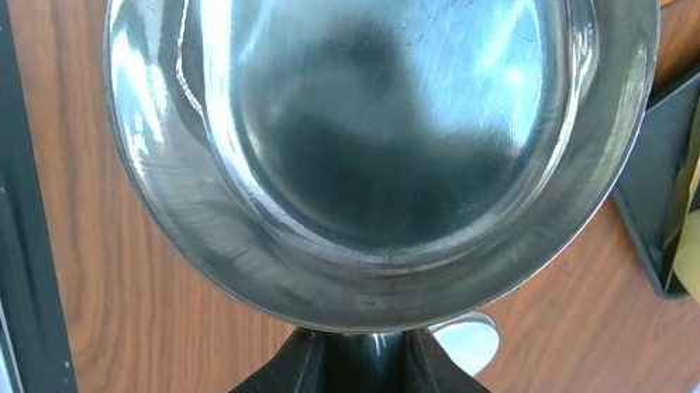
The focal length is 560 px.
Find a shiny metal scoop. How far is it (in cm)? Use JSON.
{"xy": [378, 106], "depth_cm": 11.6}
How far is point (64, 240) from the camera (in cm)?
31.4
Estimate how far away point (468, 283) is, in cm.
11.6
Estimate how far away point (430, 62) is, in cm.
11.5
